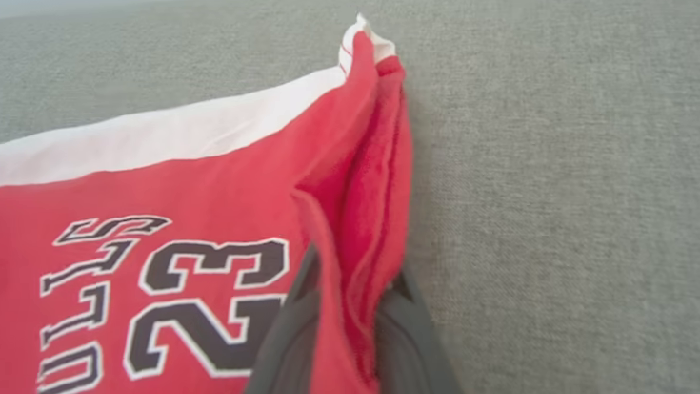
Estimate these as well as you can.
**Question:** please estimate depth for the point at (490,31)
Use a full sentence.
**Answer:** The range from the camera to the point at (490,31) is 21.4 centimeters.

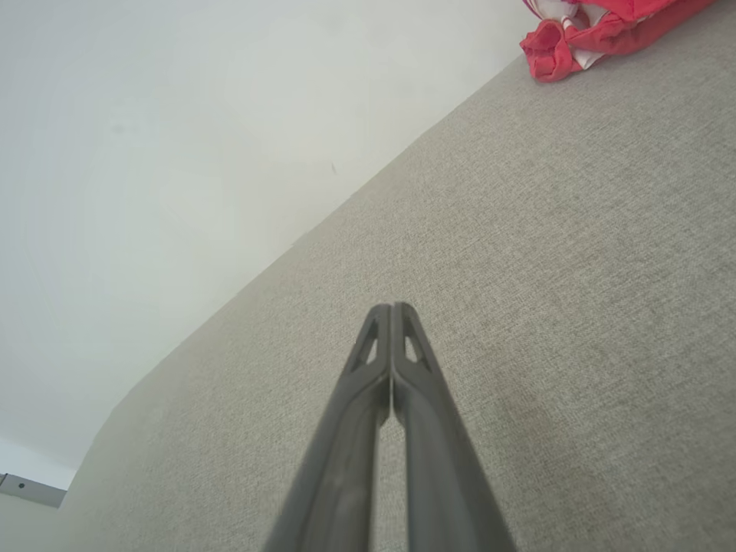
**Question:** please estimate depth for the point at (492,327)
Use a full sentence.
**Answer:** The range from the camera to the point at (492,327) is 17.0 centimeters.

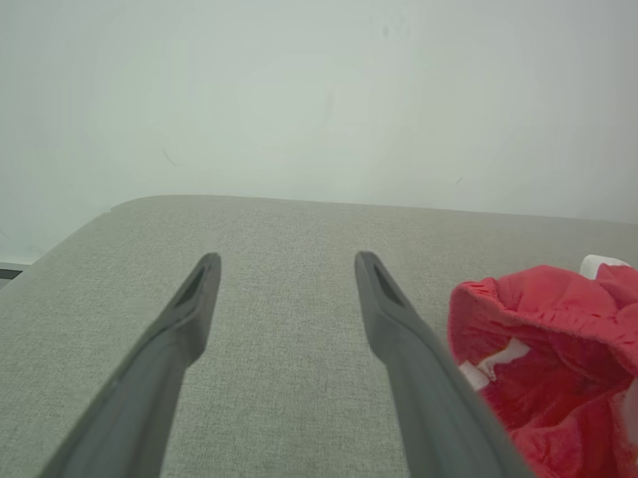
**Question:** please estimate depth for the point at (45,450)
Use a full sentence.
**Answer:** The range from the camera to the point at (45,450) is 16.4 centimeters.

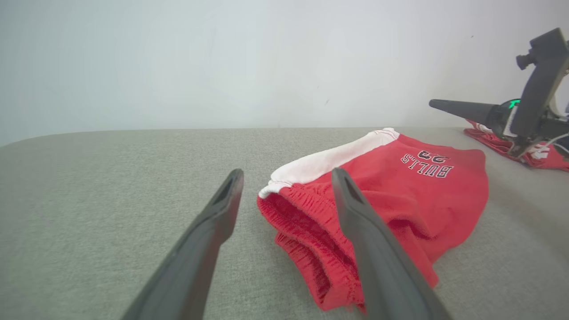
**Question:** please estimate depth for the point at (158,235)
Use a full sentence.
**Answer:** The range from the camera to the point at (158,235) is 17.9 centimeters.

